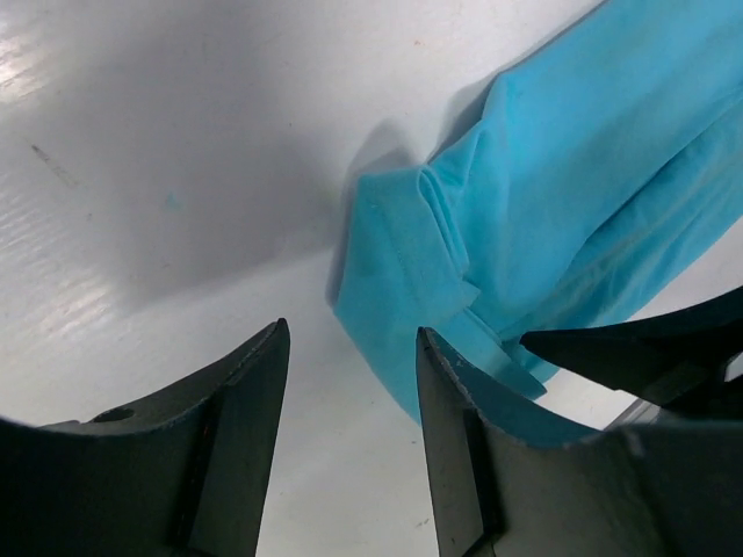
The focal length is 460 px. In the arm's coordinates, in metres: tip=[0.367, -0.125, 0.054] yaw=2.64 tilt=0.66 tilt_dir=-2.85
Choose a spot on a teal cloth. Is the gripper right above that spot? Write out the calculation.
Teal cloth: pixel (594, 179)
Going straight down, the gripper lands at: (303, 283)
Gap right in the picture ≈ 0.162 m
Gap up in the picture ≈ 0.029 m
Picture right, in the arm's axes = (cos(yaw), sin(yaw)) = (cos(2.64), sin(2.64)) = (-0.877, 0.481)
Picture up, in the arm's axes = (-sin(yaw), cos(yaw)) = (-0.481, -0.877)
Move = gap right · picture right + gap up · picture up = 0.162 · (-0.877, 0.481) + 0.029 · (-0.481, -0.877) = (-0.156, 0.052) m
Target = tip + move = (0.367, -0.125) + (-0.156, 0.052) = (0.211, -0.073) m
Distance to move = √((-0.156)² + 0.052²) = 0.164 m
Lined up (within 0.02 m)? 0.164 ≥ 0.02, so no
